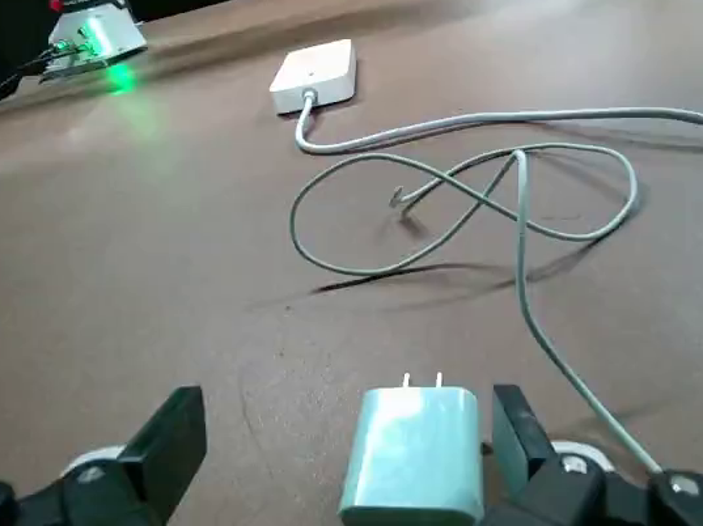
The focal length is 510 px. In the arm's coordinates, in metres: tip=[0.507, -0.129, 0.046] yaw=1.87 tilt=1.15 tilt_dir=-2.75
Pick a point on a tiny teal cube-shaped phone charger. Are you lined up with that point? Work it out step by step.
Tiny teal cube-shaped phone charger: pixel (414, 473)
Where the gripper would land if lowered vertically: (368, 435)
Gap right in the image ≈ 0.014 m
Gap up in the image ≈ -0.015 m
Image right, in the arm's axes = (cos(yaw), sin(yaw)) = (cos(1.87), sin(1.87)) = (-0.295, 0.956)
Image up, in the arm's axes = (-sin(yaw), cos(yaw)) = (-0.956, -0.295)
Move = gap right × image right + gap up × image up = 0.014 × (-0.295, 0.956) + (-0.015) × (-0.956, -0.295) = (0.010, 0.018) m
New position = tip + move = (0.507, -0.129) + (0.010, 0.018) = (0.517, -0.111) m
Length of the move = √(0.010² + 0.018²) = 0.021 m
Lined up (within 0.02 m)? 0.021 ≥ 0.02, so no
